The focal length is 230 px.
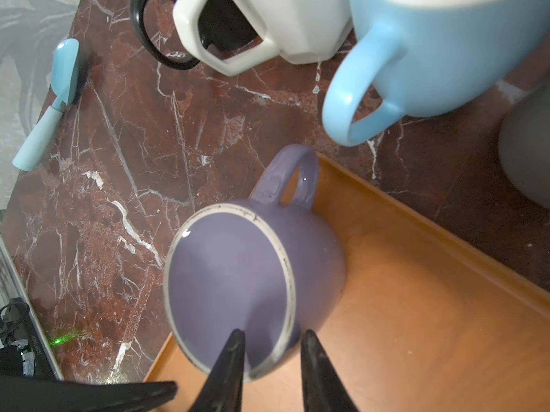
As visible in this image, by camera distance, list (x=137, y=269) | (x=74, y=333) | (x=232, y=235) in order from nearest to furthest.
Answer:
(x=232, y=235), (x=137, y=269), (x=74, y=333)

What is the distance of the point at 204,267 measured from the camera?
11.2 centimetres

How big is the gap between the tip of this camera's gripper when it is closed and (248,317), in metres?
0.01

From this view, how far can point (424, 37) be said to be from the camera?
7.6 cm

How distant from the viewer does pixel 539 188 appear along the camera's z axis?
125 mm

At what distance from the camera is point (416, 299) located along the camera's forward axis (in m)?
0.15

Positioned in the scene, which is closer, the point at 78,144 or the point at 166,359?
the point at 166,359

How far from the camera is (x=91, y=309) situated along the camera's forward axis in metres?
0.29

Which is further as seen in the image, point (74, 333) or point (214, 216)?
point (74, 333)

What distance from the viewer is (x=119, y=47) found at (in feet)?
1.01

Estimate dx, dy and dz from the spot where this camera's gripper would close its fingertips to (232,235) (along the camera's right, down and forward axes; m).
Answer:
(-0.016, -0.039, 0.012)

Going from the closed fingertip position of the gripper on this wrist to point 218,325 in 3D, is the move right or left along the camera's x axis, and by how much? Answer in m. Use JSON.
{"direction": "left", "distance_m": 0.023}

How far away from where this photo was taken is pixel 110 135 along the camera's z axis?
301 mm

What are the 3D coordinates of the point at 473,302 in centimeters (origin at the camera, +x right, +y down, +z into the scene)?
(11.4, 5.2, 13.6)

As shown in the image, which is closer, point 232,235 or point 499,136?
point 232,235

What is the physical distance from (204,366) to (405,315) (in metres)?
0.12

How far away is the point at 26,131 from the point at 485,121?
682 millimetres

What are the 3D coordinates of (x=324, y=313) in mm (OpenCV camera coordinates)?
(25, 51, 118)

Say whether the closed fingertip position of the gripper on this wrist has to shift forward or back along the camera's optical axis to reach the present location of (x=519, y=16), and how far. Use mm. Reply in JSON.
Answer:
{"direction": "back", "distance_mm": 27}

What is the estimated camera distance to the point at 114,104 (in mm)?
303

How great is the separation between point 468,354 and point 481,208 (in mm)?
79

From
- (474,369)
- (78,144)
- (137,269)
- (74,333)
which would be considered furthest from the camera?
(78,144)

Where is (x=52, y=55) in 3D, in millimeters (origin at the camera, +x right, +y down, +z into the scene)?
(-407, -257, 414)

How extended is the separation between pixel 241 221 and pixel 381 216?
0.339 feet

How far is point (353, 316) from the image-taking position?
0.16 m

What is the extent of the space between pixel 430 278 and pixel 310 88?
15.5cm

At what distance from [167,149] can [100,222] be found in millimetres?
139
